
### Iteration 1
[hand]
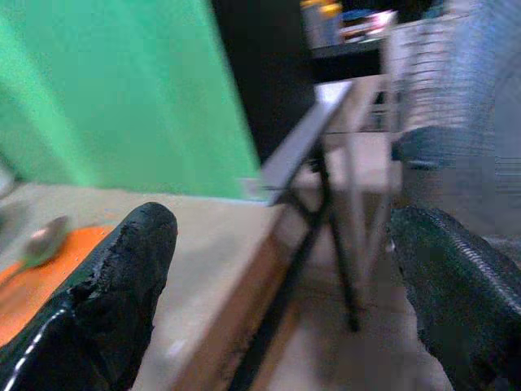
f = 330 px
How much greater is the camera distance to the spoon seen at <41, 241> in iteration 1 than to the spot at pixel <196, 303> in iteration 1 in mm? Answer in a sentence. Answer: Relative to the camera, the spoon seen at <41, 241> in iteration 1 is deeper than the spot at pixel <196, 303> in iteration 1 by 87 millimetres.

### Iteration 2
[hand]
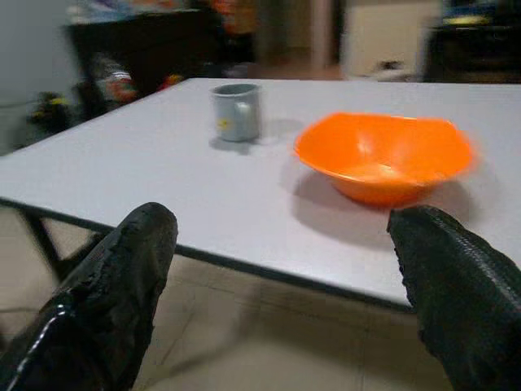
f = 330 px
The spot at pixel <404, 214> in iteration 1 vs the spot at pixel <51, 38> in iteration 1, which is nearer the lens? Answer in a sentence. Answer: Between the spot at pixel <404, 214> in iteration 1 and the spot at pixel <51, 38> in iteration 1, the lens is nearest to the spot at pixel <404, 214> in iteration 1.
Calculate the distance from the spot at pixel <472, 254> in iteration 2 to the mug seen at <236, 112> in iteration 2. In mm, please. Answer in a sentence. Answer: The mug seen at <236, 112> in iteration 2 lies at a distance from the spot at pixel <472, 254> in iteration 2 of about 510 millimetres.
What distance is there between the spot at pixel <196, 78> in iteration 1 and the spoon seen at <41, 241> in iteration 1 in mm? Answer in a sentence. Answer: The straight-line distance between the spot at pixel <196, 78> in iteration 1 and the spoon seen at <41, 241> in iteration 1 is 244 millimetres.
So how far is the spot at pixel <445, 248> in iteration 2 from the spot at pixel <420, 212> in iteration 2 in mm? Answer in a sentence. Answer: Going straight from the spot at pixel <445, 248> in iteration 2 to the spot at pixel <420, 212> in iteration 2 covers 15 millimetres.
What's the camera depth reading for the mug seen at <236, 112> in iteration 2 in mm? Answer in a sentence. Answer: The camera sees the mug seen at <236, 112> in iteration 2 at a depth of 550 millimetres.
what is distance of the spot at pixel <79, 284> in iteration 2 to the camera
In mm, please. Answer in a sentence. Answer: Measured from the camera, the spot at pixel <79, 284> in iteration 2 is 60 millimetres away.
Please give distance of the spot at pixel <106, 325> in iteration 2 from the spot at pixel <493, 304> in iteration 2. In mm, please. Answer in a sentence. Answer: From the spot at pixel <106, 325> in iteration 2 to the spot at pixel <493, 304> in iteration 2 it is 72 millimetres.
